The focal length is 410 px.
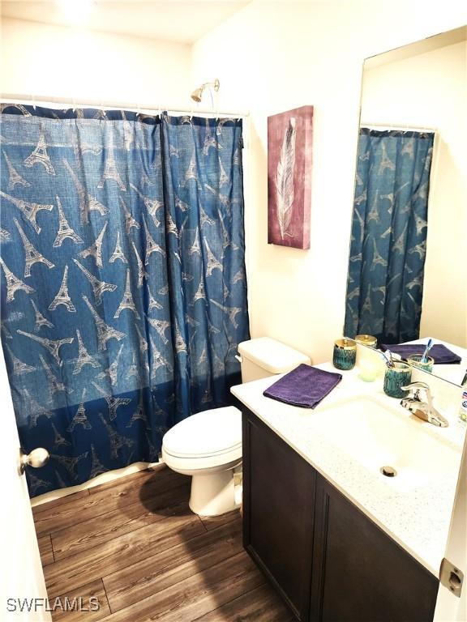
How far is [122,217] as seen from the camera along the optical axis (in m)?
2.11

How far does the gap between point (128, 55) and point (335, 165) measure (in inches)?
65.1

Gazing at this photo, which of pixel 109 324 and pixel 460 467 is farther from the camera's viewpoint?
pixel 109 324

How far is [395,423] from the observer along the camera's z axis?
4.91ft

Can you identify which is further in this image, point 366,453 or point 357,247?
point 357,247

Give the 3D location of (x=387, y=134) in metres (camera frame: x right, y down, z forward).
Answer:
(0.59, -0.68, 1.58)

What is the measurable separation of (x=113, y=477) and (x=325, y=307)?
1612mm

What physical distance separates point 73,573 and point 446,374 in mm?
1812

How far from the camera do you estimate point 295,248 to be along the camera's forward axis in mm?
2082

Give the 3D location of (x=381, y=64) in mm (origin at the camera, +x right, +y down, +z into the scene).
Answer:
(546, -911, 1524)

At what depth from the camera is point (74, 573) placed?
1868mm

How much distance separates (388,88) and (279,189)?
695 mm

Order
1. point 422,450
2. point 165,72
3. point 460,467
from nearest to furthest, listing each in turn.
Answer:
1. point 460,467
2. point 422,450
3. point 165,72

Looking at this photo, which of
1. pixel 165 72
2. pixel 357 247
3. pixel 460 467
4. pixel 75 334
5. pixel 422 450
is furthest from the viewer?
pixel 165 72

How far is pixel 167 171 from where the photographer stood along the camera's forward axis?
2.13 meters

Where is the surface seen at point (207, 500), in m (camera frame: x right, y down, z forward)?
(-0.13, 1.00, 2.17)

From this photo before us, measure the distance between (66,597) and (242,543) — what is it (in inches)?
31.2

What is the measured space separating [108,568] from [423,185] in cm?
210

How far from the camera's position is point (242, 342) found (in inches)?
94.7

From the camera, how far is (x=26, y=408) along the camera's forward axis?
6.95 feet

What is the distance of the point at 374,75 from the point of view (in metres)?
1.56

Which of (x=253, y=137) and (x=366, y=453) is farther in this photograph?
(x=253, y=137)

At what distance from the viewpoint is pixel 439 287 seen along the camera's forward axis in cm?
149
